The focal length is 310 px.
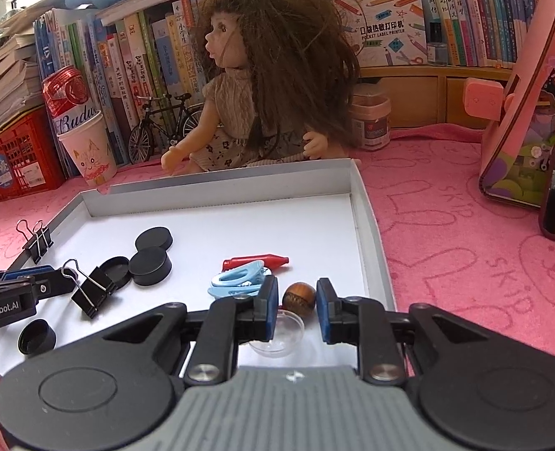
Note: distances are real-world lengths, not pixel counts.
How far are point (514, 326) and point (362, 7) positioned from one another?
36.9 cm

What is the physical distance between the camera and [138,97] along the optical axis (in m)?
0.406

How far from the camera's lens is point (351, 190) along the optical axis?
26.3 cm

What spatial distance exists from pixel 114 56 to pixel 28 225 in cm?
28.5

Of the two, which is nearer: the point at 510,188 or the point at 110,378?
the point at 110,378

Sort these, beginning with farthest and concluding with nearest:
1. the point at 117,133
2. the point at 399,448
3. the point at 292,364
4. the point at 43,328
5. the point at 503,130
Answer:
the point at 117,133 → the point at 503,130 → the point at 43,328 → the point at 292,364 → the point at 399,448

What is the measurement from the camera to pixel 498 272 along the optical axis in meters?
0.168

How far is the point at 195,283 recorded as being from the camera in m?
0.212

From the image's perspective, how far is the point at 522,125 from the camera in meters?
0.179

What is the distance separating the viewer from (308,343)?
6.31 inches

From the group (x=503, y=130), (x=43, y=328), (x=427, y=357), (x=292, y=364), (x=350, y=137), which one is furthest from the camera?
(x=350, y=137)

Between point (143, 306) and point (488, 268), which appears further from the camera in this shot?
point (143, 306)

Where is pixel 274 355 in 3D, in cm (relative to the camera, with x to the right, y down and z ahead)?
(-0.2, 7.0, 15.7)

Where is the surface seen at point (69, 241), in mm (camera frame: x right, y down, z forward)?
(-224, 21, 282)

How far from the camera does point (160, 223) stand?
0.928 feet

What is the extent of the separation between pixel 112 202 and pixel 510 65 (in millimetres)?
574

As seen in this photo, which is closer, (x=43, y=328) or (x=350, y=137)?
(x=43, y=328)

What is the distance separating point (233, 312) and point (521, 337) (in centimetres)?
15.8

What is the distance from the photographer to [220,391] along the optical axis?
53 mm

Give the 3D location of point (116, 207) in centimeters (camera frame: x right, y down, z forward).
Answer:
(-17.6, -1.8, 30.9)

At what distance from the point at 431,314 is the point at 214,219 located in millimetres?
221

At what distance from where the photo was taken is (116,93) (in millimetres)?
417

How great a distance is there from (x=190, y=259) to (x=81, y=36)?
0.421 metres
